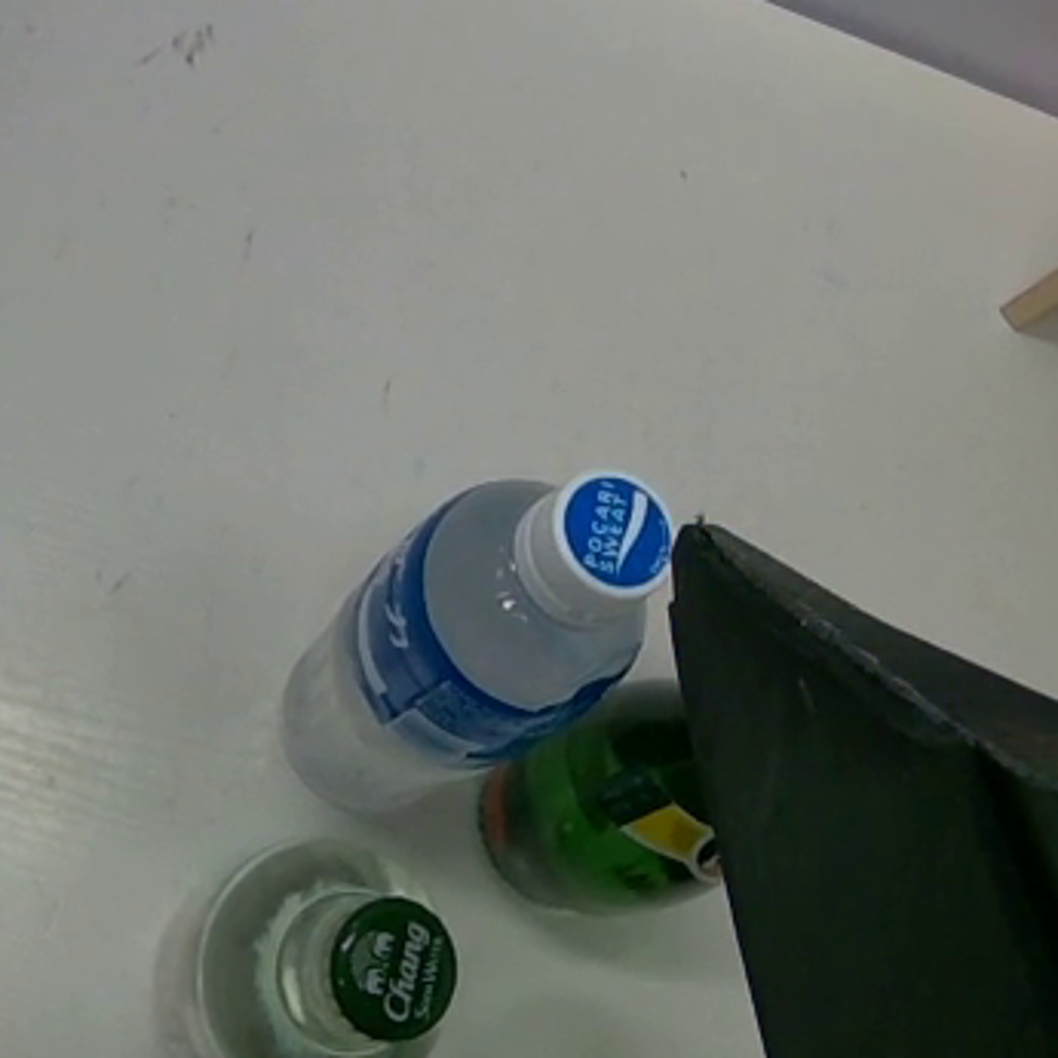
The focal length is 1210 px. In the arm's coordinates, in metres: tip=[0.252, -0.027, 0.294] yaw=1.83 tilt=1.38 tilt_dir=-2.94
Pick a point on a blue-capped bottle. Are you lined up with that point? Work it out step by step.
Blue-capped bottle: pixel (495, 624)
Spot straight below the gripper: (101, 847)
Offset right in the picture ~ 0.068 m
Offset up in the picture ~ 0.031 m
Picture right, in the arm's axes = (cos(yaw), sin(yaw)) = (cos(1.83), sin(1.83)) = (-0.256, 0.967)
Picture up, in the arm's axes = (-sin(yaw), cos(yaw)) = (-0.967, -0.256)
Move = offset right * picture right + offset up * picture up = 0.068 * (-0.256, 0.967) + 0.031 * (-0.967, -0.256) = (-0.047, 0.058) m
Target = tip + move = (0.252, -0.027) + (-0.047, 0.058) = (0.205, 0.031) m
Distance to move = sqrt((-0.047)**2 + 0.058**2) = 0.075 m
Lined up (within 0.02 m)? 0.075 >= 0.02, so no
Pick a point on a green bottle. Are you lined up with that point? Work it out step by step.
Green bottle: pixel (593, 823)
Spot straight below the gripper: (101, 847)
Offset right in the picture ~ 0.131 m
Offset up in the picture ~ 0.002 m
Picture right, in the arm's axes = (cos(yaw), sin(yaw)) = (cos(1.83), sin(1.83)) = (-0.256, 0.967)
Picture up, in the arm's axes = (-sin(yaw), cos(yaw)) = (-0.967, -0.256)
Move = offset right * picture right + offset up * picture up = 0.131 * (-0.256, 0.967) + 0.002 * (-0.967, -0.256) = (-0.035, 0.126) m
Target = tip + move = (0.252, -0.027) + (-0.035, 0.126) = (0.217, 0.099) m
Distance to move = sqrt((-0.035)**2 + 0.126**2) = 0.131 m
Lined up (within 0.02 m)? 0.131 >= 0.02, so no
